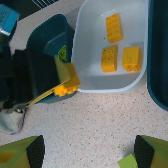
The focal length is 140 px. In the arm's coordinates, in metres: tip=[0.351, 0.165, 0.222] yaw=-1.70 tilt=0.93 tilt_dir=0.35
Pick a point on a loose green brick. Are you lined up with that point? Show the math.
Loose green brick: at (127, 163)
Where the gripper would land if lowered vertically: (150, 139)
Error right in the image ~ -0.036 m
Error up in the image ~ -0.039 m
Image right, in the arm's axes = (cos(yaw), sin(yaw)) = (cos(-1.70), sin(-1.70)) = (-0.129, -0.992)
Image up, in the arm's axes = (-sin(yaw), cos(yaw)) = (0.992, -0.129)
Move = error right * image right + error up * image up = -0.036 * (-0.129, -0.992) + (-0.039) * (0.992, -0.129) = (-0.034, 0.041) m
Target = tip + move = (0.351, 0.165) + (-0.034, 0.041) = (0.317, 0.206) m
Distance to move = sqrt((-0.034)**2 + 0.041**2) = 0.053 m
Lined up (within 0.02 m)? 0.053 >= 0.02, so no
